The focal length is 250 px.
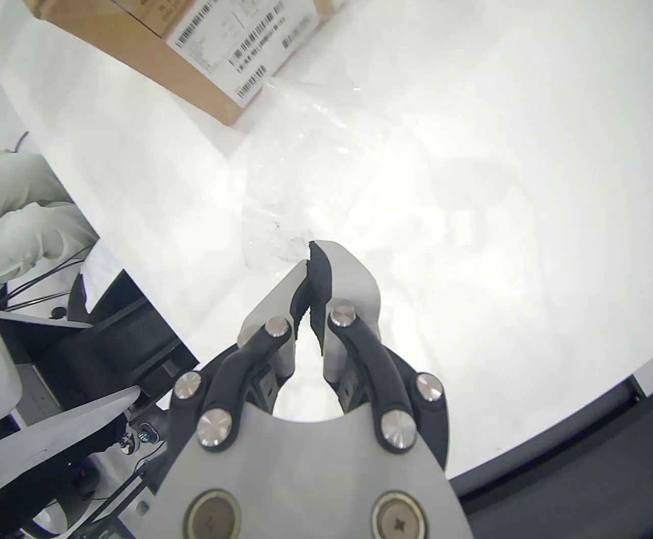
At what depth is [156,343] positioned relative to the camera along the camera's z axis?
590 mm

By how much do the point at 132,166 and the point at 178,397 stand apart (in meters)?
0.315

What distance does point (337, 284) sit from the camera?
98mm

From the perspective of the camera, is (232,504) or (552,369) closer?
(232,504)

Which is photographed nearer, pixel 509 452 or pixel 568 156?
pixel 568 156

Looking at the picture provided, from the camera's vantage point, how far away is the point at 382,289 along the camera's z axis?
228mm

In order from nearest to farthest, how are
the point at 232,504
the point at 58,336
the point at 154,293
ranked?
the point at 232,504, the point at 154,293, the point at 58,336

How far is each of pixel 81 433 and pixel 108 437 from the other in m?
0.890

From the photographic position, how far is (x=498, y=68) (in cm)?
18.1

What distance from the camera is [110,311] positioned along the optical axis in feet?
2.032

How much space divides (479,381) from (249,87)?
34.1 cm

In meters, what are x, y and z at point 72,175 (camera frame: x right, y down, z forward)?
(-0.329, -0.112, 0.299)

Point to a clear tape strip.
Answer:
(285, 178)

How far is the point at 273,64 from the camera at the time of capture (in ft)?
0.676

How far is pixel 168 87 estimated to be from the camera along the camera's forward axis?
16.3 cm

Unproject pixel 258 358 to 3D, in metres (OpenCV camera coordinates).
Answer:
(-0.019, 0.031, 0.075)

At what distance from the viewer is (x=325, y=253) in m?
0.111

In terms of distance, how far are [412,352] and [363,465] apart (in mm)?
199
